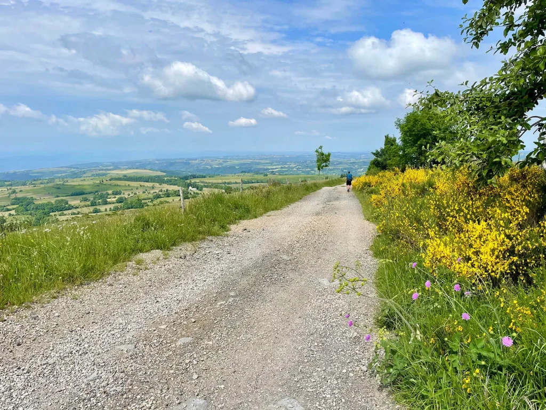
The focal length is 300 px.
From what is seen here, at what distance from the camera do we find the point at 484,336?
8.79 feet

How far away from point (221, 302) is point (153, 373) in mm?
1926

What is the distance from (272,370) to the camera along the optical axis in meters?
3.53

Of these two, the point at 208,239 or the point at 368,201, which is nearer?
the point at 208,239

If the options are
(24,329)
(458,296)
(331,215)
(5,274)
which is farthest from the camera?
(331,215)

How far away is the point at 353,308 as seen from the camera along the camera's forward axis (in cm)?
488

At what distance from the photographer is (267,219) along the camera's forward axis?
43.6ft

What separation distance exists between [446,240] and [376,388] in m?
2.58

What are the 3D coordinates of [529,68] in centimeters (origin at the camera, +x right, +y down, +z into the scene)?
(363, -193, 418)

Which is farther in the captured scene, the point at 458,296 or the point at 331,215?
the point at 331,215

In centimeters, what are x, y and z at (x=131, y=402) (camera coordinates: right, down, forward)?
(-147, 206, 308)

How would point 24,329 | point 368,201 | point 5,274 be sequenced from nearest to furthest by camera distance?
point 24,329
point 5,274
point 368,201

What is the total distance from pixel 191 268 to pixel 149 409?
4380 mm

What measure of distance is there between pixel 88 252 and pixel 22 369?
366 centimetres

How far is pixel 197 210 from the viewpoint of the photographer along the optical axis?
1173cm

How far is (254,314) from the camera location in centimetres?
490

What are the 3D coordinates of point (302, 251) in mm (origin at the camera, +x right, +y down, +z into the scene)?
(842, 1313, 8398)

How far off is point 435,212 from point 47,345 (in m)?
7.43

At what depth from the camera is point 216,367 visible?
11.9 ft

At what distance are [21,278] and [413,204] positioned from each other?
30.8 feet

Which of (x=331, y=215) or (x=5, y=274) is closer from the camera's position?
(x=5, y=274)

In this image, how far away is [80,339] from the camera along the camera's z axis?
4277 millimetres

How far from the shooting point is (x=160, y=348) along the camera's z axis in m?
4.05
